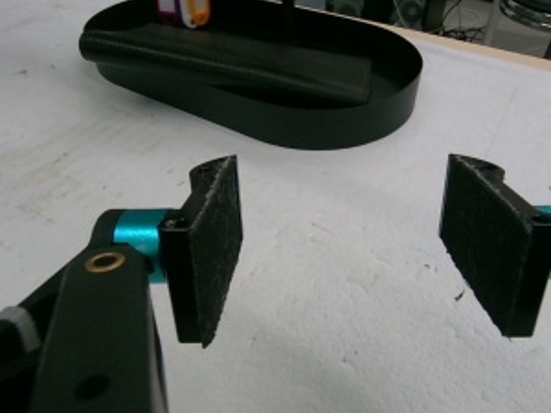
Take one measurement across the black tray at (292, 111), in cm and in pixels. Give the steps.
Actual span ≈ 22.0 cm
Edges: (84, 32), (412, 103)
Span in the image = √((412 − 84)² + (103 − 32)²) = 336 px
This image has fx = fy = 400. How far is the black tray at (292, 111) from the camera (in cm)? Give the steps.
Depth = focal length × actual span / span in the image = 400 × 22.0 / 336 = 26.2 cm
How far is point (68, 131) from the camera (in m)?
0.274
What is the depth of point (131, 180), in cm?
23.6
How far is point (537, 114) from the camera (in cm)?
29.2
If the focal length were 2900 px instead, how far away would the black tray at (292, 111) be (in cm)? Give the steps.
Depth = focal length × actual span / span in the image = 2900 × 22.0 / 336 = 189.9 cm
